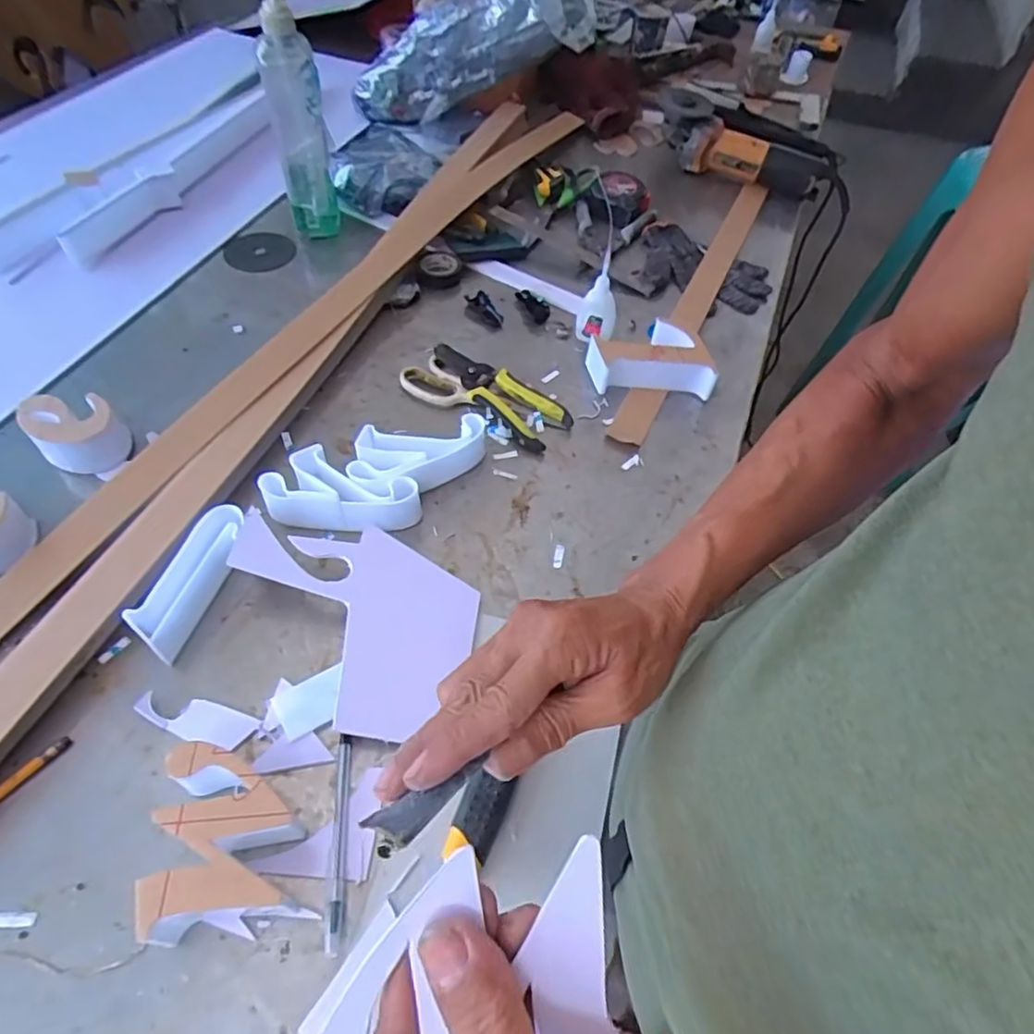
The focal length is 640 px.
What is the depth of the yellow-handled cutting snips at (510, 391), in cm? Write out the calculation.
Endpoints: (433, 349), (544, 446)
Actual span ≈ 16.0 cm
Span in pixels = √((544 - 433)² + (446 - 349)²) = 147 px
Depth = focal length × actual span / span in pixels = 640 × 16.0 / 147 = 69.7 cm
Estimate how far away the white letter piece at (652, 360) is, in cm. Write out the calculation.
Endpoints: (585, 356), (713, 364)
Actual span ≈ 14.6 cm
Span in pixels = √((713 - 585)² + (364 - 356)²) = 128 px
Depth = focal length × actual span / span in pixels = 640 × 14.6 / 128 = 73.0 cm
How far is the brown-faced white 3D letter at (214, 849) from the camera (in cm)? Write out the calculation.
Endpoints: (175, 747), (174, 944)
Actual span ≈ 12.6 cm
Span in pixels = √((175 - 174)² + (944 - 747)²) = 197 px
Depth = focal length × actual span / span in pixels = 640 × 12.6 / 197 = 40.9 cm
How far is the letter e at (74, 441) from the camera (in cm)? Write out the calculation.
Endpoints: (25, 434), (132, 434)
Actual span ≈ 10.1 cm
Span in pixels = 132 - 25 = 107 px
Depth = focal length × actual span / span in pixels = 640 × 10.1 / 107 = 60.4 cm
